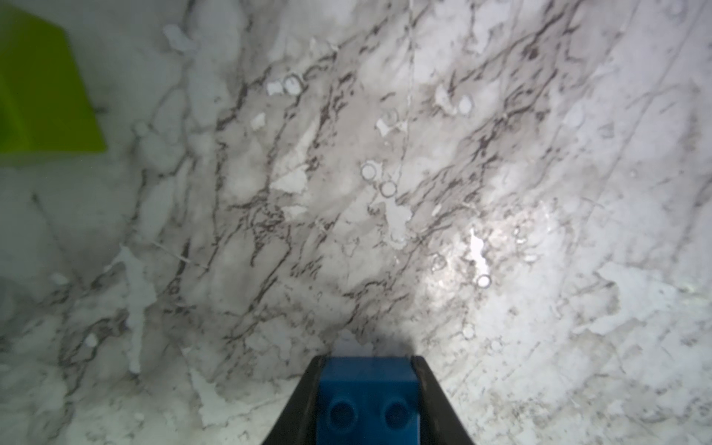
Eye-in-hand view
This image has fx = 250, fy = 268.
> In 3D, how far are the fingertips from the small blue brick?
roughly 0.020 m
